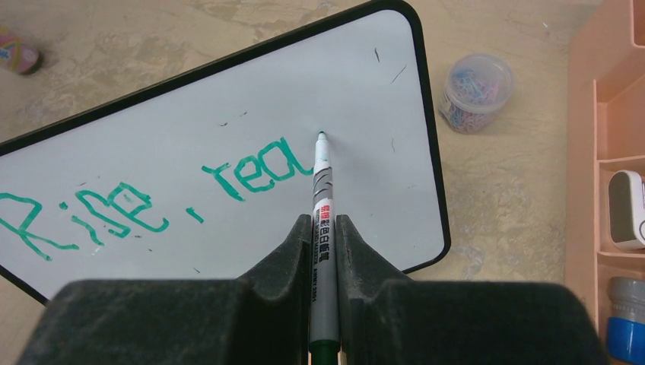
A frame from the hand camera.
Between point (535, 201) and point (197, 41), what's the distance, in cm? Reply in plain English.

The direct distance between point (535, 201) and point (197, 41) works out to 43 centimeters.

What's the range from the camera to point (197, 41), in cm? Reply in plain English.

Point (197, 41) is at a depth of 42 centimeters.

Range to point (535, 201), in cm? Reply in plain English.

From the viewpoint of this photo, point (535, 201) is 32 centimeters away.

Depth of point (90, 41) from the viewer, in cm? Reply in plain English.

Point (90, 41) lies at roughly 44 centimeters from the camera.

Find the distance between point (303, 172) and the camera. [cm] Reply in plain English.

The distance between the lens and point (303, 172) is 21 centimeters.

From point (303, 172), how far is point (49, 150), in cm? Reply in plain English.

The straight-line distance between point (303, 172) and point (49, 150) is 14 centimeters.

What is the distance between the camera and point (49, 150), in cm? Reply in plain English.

The camera sees point (49, 150) at a depth of 18 centimeters.

